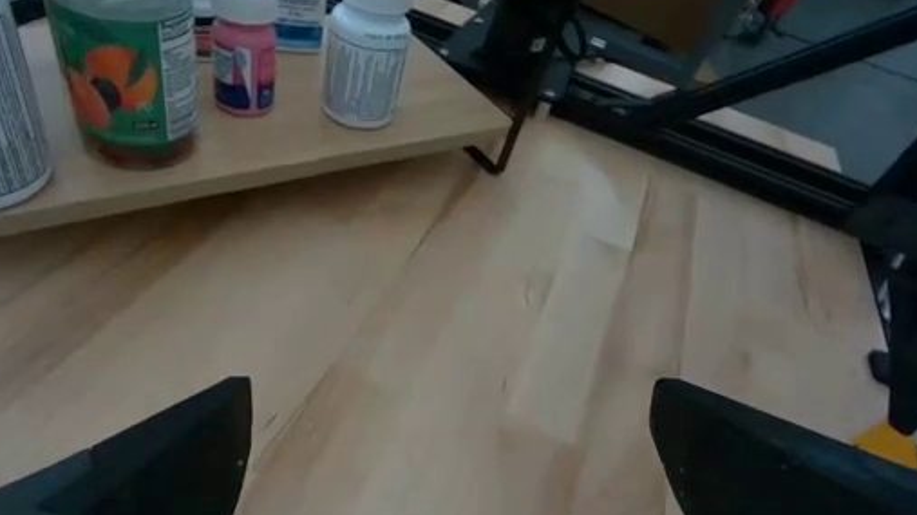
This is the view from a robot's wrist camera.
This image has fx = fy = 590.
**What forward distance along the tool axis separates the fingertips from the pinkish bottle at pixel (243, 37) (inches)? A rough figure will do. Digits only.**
11

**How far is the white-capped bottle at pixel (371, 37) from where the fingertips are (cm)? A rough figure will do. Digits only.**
30

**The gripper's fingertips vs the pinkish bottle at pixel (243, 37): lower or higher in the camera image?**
lower

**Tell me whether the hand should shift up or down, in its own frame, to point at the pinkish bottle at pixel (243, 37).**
up

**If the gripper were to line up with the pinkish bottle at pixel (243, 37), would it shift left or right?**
left

